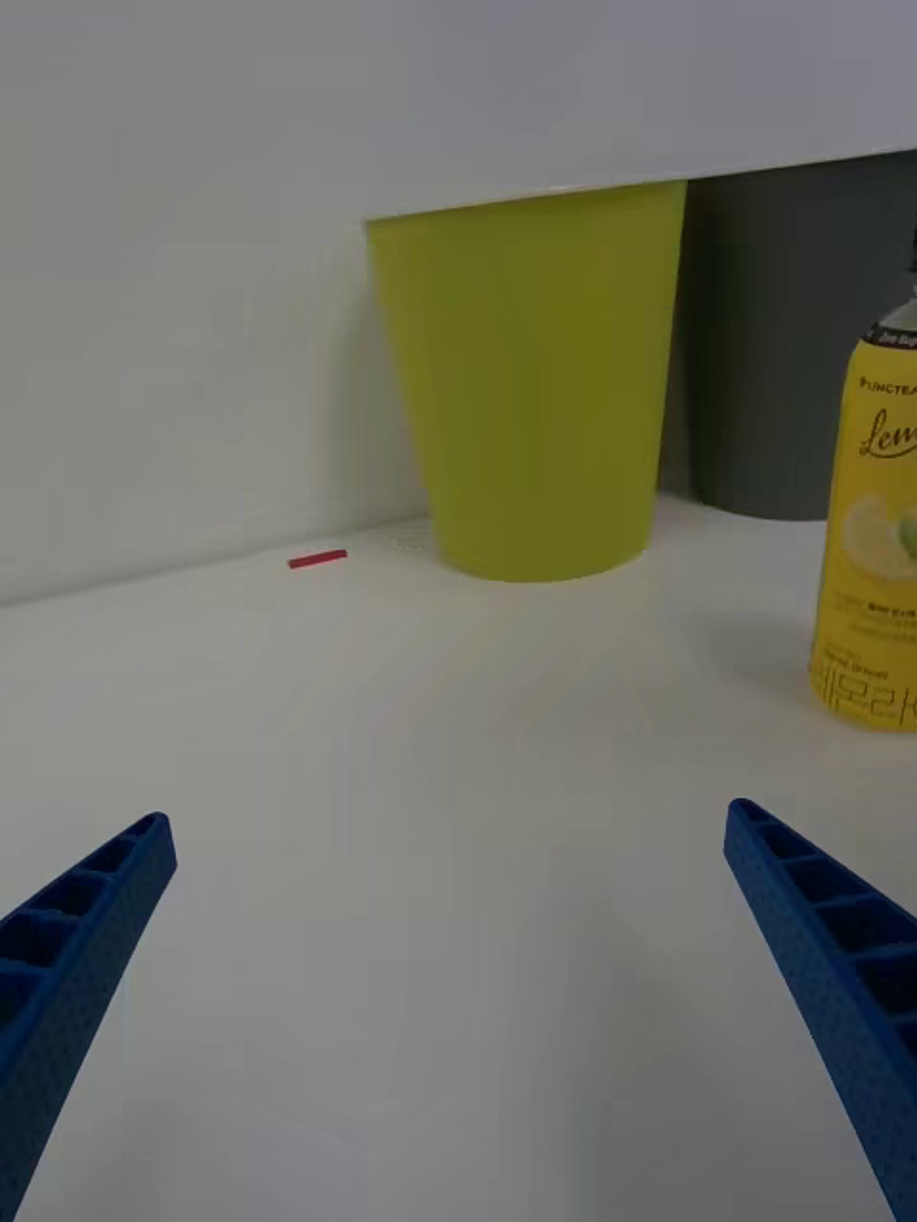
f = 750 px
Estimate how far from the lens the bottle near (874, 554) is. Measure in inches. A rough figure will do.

12 in

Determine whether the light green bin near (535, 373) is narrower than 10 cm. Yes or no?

no

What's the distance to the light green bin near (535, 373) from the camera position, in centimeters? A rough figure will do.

43 cm

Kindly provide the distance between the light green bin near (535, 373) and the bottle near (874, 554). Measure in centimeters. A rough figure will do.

21 cm

